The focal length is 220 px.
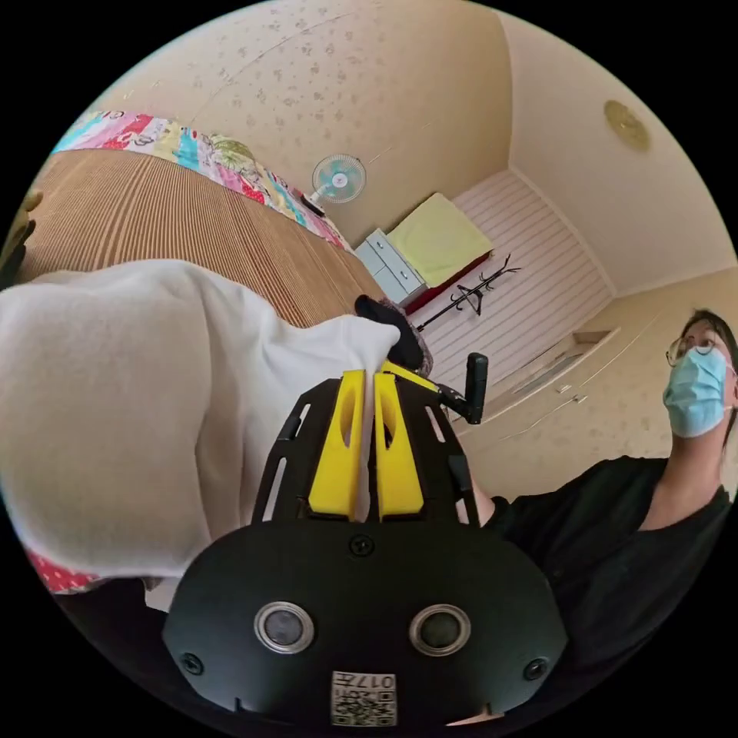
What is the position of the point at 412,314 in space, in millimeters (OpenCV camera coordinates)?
(501, -758, 2557)

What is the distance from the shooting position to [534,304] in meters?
2.08

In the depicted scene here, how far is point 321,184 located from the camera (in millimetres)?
1093

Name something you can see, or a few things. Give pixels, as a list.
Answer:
- white long sleeve [115, 400]

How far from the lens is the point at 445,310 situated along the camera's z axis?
2.28m

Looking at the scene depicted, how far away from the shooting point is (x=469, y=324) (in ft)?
7.91

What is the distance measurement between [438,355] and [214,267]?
101.48 inches

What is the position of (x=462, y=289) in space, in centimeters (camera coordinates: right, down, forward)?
(106.2, -101.1, 228.8)

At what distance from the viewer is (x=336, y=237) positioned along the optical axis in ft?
3.91

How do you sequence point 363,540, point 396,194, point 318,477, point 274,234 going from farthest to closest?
point 396,194 > point 274,234 > point 318,477 > point 363,540

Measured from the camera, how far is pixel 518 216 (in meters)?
1.89

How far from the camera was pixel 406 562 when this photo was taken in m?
0.04

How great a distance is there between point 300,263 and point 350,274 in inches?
15.99

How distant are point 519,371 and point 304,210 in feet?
8.98

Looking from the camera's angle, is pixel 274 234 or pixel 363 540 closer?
pixel 363 540

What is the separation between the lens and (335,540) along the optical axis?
46 millimetres

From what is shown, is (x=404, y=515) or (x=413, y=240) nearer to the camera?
(x=404, y=515)

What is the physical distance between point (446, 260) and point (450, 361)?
47.48 inches
